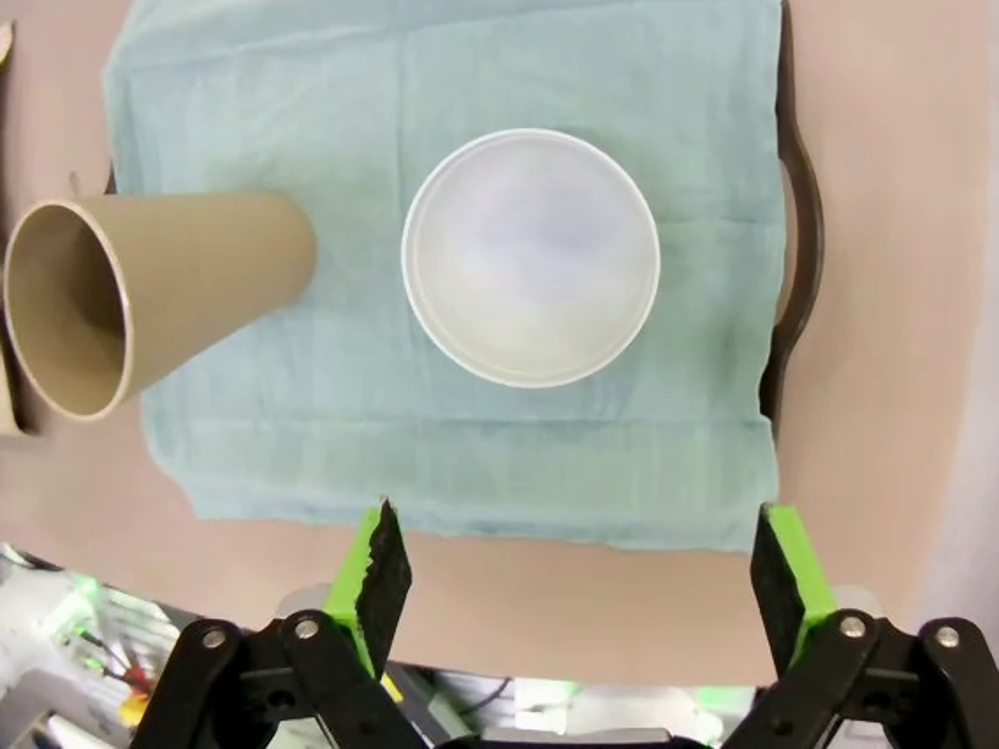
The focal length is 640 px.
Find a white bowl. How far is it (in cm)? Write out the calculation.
Pixel: (530, 259)
Edge pixels: (401, 258), (660, 258)
Apparent span = 660 - 401 = 259 px
Physical span ≈ 11.5 cm
Depth = focal length × physical span / apparent span = 640 × 11.5 / 259 = 28.4 cm
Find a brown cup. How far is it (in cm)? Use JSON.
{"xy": [148, 301], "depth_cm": 19.6}
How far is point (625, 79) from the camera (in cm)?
29.7
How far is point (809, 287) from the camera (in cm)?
28.4
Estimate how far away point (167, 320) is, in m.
0.21
